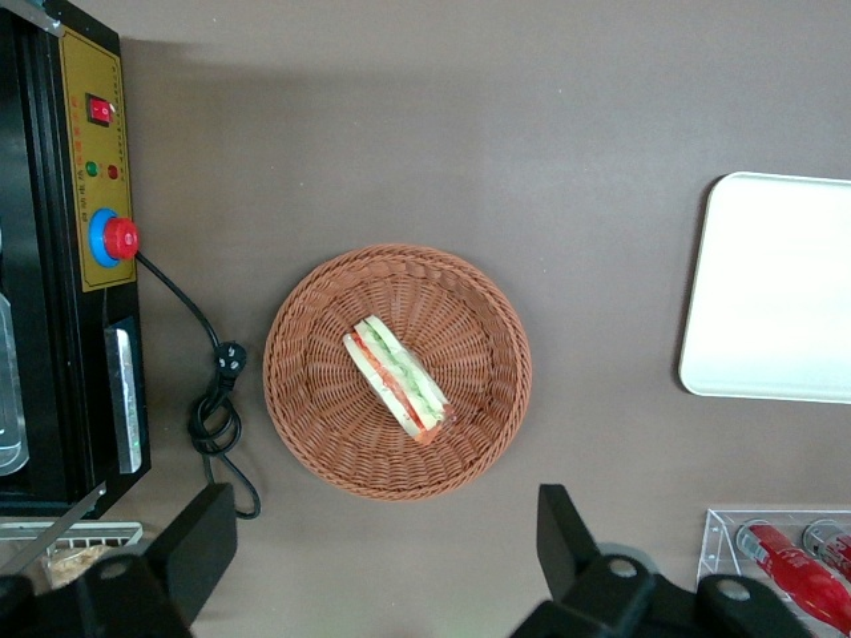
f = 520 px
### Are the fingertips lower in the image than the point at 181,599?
no

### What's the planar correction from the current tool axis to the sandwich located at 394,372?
left 2.2 cm and down 5.6 cm

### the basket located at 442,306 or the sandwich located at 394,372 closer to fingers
the sandwich

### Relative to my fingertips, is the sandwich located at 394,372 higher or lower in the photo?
higher

